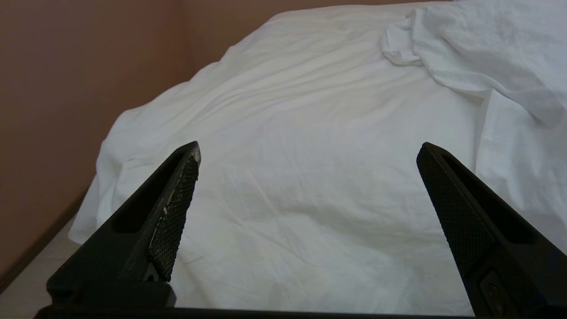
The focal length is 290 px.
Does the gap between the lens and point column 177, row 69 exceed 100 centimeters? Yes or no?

yes

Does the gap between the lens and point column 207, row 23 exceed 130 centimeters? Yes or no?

yes

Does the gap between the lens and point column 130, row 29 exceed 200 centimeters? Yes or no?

no

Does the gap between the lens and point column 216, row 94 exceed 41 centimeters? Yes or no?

yes

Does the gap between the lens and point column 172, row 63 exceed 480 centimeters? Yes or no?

no

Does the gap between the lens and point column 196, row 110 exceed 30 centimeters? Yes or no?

yes

